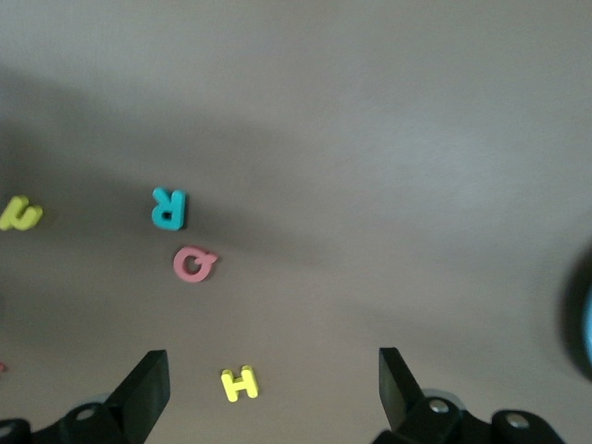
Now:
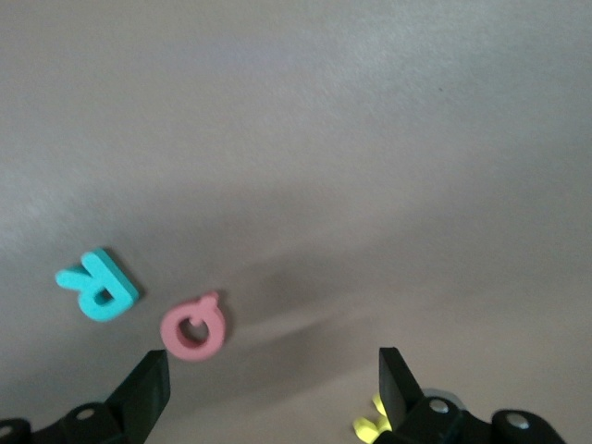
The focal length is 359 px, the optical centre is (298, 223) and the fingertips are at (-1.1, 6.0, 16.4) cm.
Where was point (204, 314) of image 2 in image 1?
[204, 261]
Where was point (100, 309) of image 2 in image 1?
[160, 220]
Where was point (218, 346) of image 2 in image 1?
[198, 281]
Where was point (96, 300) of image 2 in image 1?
[162, 214]
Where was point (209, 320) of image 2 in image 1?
[204, 266]
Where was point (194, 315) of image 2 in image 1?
[199, 258]
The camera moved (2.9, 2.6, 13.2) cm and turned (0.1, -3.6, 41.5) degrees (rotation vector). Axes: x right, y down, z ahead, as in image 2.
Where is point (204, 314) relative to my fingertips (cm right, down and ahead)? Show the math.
Same point in image 1: (204, 261)
Lens distortion: small
With the camera's turn undone = (204, 261) rotated by (-0.1, 3.6, -41.5) degrees = (274, 306)
Disparity in x = 274 − 204 = 70 px
Pixels from centre = 274 − 298 = -24 px
Depth = (focal length × move right − pixels from centre × move ahead) ÷ disparity = (359 × 2.9 − (-24) × 13.2) ÷ 70 = (1041.1 − (-316.8)) ÷ 70 = 1357.9 ÷ 70 = 19.4 cm
Right of the camera = (x − centre x) × depth ÷ focal length = (204 − 298) × 19.4 ÷ 359 = -5.1 cm
Down from the camera = (y − centre y) × depth ÷ focal length = (314 − 223) × 19.4 ÷ 359 = 4.9 cm
From the fingertips = (right, down, depth) − fingertips = (-5.1, 4.9, 19.4) − (-1.1, 6.0, 16.4) = (-4.0, -1.1, 3.0) cm
Between the fingers? no
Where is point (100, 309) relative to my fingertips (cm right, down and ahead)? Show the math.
Same point in image 1: (160, 220)
Lens distortion: small
With the camera's turn undone = (160, 220) rotated by (-0.1, 3.6, -41.5) degrees = (215, 303)
Disparity in x = 215 − 100 = 115 px
Pixels from centre = 215 − 298 = -83 px
Depth = (focal length × move right − pixels from centre × move ahead) ÷ disparity = (359 × 2.9 − (-83) × 13.2) ÷ 115 = (1041.1 − (-1095.6)) ÷ 115 = 2136.7 ÷ 115 = 18.6 cm
Right of the camera = (x − centre x) × depth ÷ focal length = (100 − 298) × 18.6 ÷ 359 = -10.3 cm
Down from the camera = (y − centre y) × depth ÷ focal length = (309 − 223) × 18.6 ÷ 359 = 4.5 cm
From the fingertips = (right, down, depth) − fingertips = (-10.3, 4.5, 18.6) − (-1.1, 6.0, 16.4) = (-9.2, -1.5, 2.2) cm
Between the fingers? no
